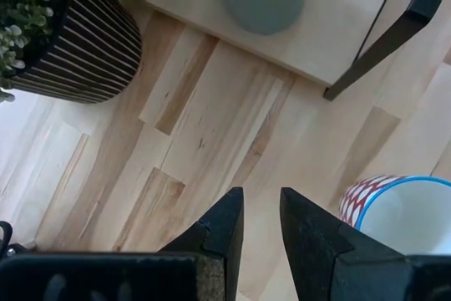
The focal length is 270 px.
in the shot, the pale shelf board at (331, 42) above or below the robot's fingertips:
above
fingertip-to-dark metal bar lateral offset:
right: 6.3 cm
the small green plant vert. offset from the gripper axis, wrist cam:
up: 6.5 cm
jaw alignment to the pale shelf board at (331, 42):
right: 7.1 cm, up: 6.6 cm
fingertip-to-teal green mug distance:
20.7 cm
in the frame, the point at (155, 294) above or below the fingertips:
below
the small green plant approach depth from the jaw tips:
8.5 cm
